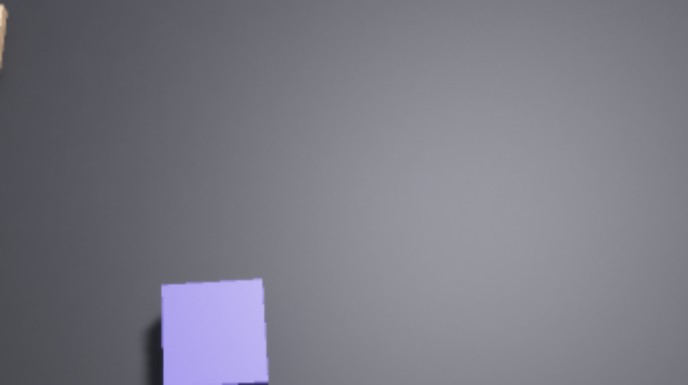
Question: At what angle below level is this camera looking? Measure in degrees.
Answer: 72

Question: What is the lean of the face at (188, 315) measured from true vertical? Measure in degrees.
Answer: 90

